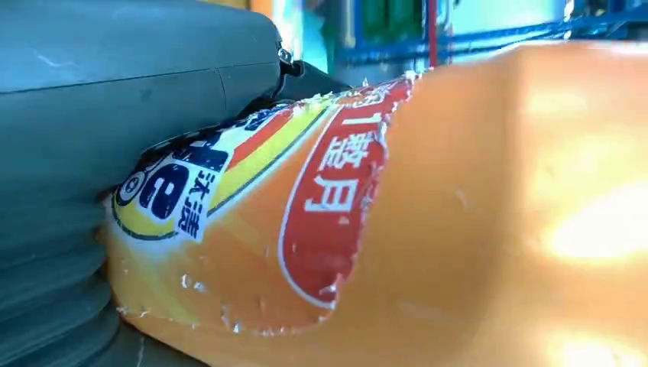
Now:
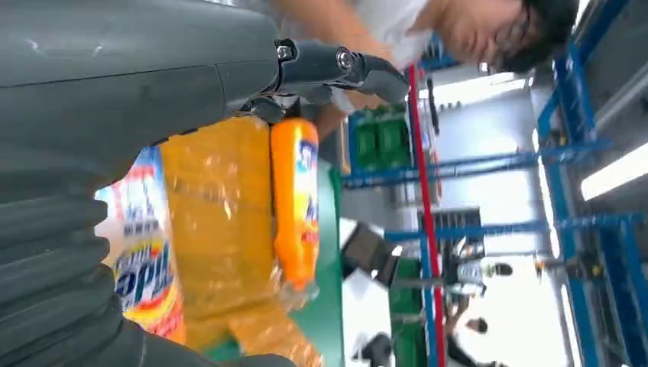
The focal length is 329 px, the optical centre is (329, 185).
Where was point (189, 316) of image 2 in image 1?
hidden
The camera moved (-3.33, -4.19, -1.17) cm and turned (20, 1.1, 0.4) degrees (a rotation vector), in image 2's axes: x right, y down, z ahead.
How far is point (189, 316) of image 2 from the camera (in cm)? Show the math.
Match in image 1: hidden, so can't triangulate
Depth by eye: about 36.3 cm
